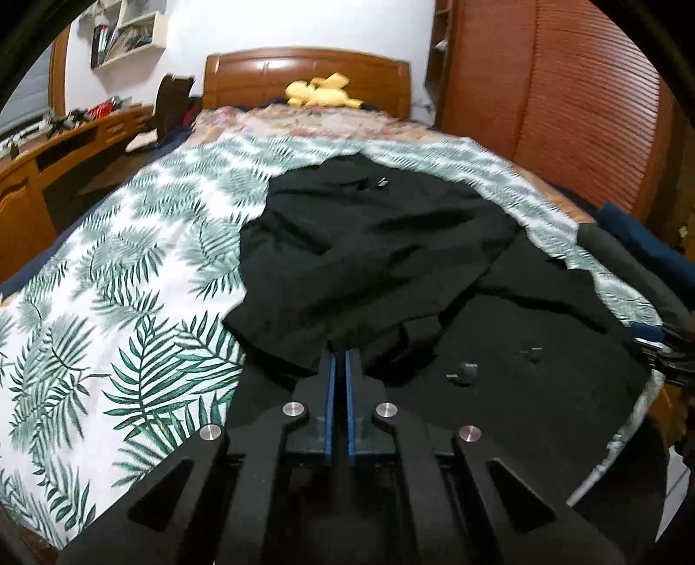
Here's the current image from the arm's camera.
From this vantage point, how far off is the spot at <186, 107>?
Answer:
96.3 cm
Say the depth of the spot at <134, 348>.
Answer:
16.2 cm
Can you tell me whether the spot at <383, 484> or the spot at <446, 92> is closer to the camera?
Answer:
the spot at <383, 484>
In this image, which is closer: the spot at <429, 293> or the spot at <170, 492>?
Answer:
the spot at <170, 492>
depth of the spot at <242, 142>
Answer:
68.6 cm
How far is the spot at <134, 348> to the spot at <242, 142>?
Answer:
73.9 cm
